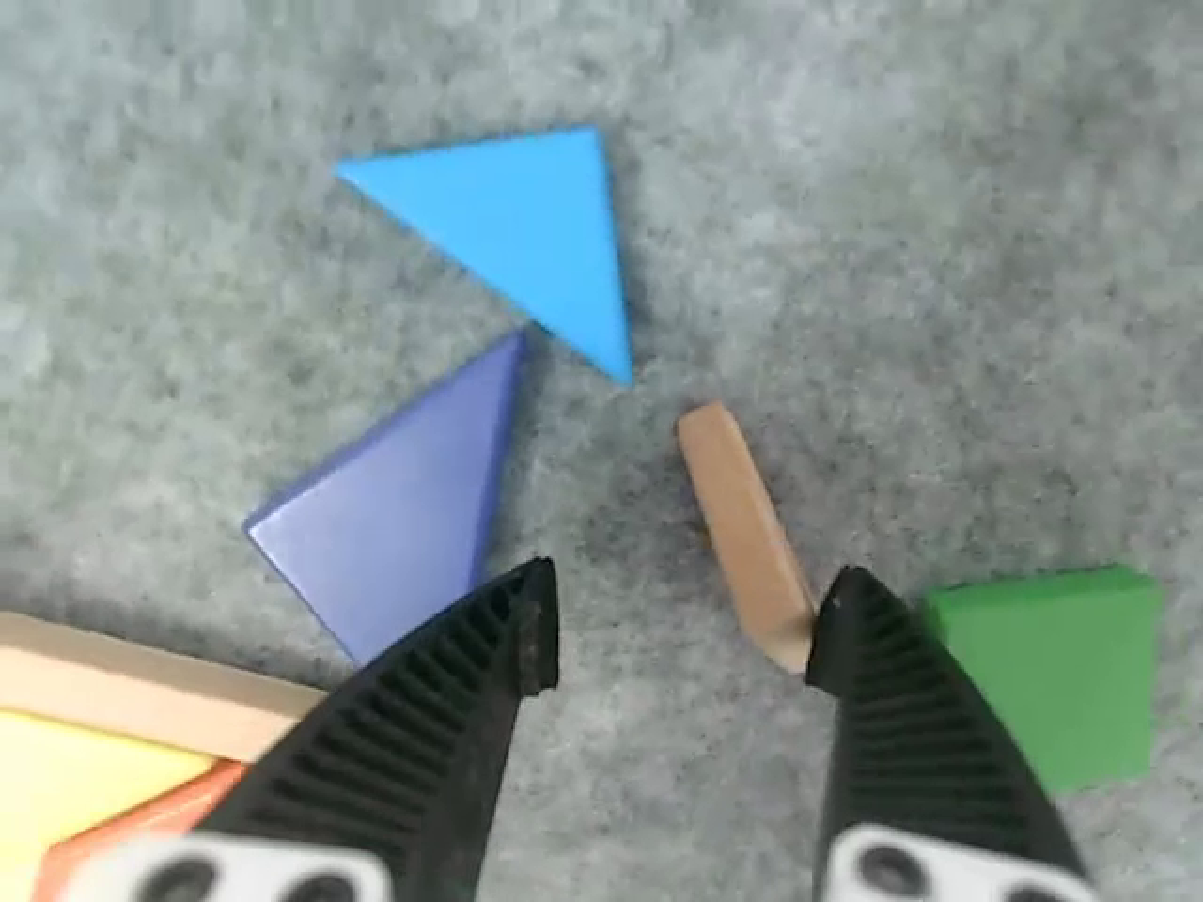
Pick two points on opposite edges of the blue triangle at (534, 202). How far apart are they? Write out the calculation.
True span ~ 2.4 cm
Endpoints: (480, 277), (589, 129)
Apparent span = sqrt((589 - 480)**2 + (277 - 129)**2) = 184 px
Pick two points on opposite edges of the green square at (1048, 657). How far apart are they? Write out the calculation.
True span ~ 3.7 cm
Endpoints: (1038, 576), (1066, 792)
Apparent span = sqrt((1066 - 1038)**2 + (792 - 576)**2) = 218 px
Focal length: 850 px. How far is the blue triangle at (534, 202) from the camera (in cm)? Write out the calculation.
Depth = focal length * true span / apparent span = 850 * 2.4 / 184 = 11.1 cm
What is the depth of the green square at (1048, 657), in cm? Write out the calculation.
Depth = focal length * true span / apparent span = 850 * 3.7 / 218 = 14.4 cm
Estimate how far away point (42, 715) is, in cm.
12.6
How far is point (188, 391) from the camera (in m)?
0.124
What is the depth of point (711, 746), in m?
0.145
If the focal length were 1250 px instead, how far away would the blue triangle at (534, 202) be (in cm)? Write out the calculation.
Depth = focal length * true span / apparent span = 1250 * 2.4 / 184 = 16.3 cm
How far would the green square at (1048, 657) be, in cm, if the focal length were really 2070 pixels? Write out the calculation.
Depth = focal length * true span / apparent span = 2070 * 3.7 / 218 = 35.1 cm
